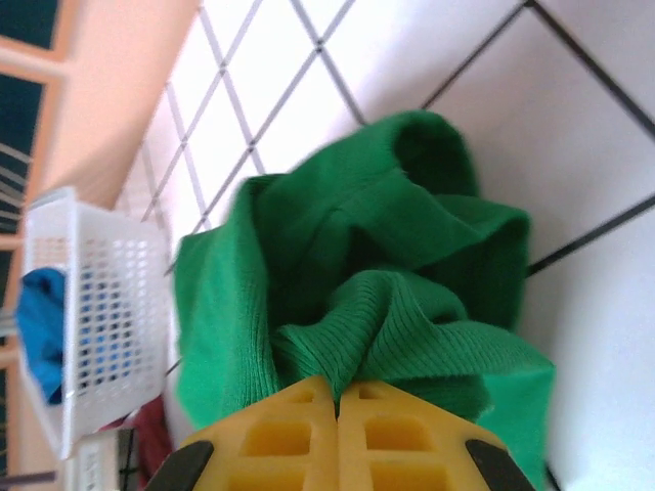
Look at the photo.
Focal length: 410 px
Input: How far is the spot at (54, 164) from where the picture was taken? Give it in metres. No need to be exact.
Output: 0.54 metres
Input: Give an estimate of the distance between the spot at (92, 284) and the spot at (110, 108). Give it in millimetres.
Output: 245 millimetres
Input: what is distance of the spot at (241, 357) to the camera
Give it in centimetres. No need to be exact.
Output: 10 centimetres
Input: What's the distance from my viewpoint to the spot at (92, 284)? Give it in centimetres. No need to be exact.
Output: 38 centimetres
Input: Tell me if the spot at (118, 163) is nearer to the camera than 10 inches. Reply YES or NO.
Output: NO
